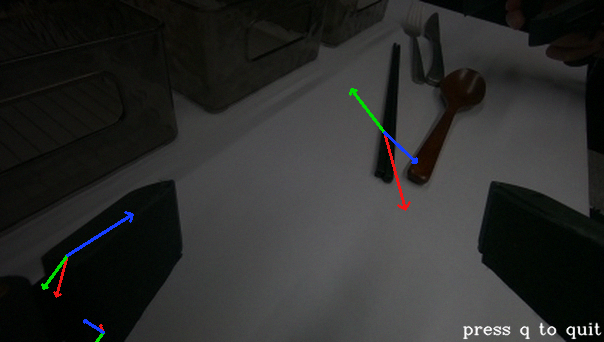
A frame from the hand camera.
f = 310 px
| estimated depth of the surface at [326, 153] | 227 mm |
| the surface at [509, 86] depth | 344 mm |
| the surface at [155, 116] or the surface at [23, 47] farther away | The surface at [23, 47] |
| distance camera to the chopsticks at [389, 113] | 267 mm |
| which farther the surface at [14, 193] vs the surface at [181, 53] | The surface at [181, 53] |
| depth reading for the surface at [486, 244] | 83 mm |
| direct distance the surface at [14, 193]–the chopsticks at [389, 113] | 251 mm |
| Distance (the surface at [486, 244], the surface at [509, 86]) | 338 mm |
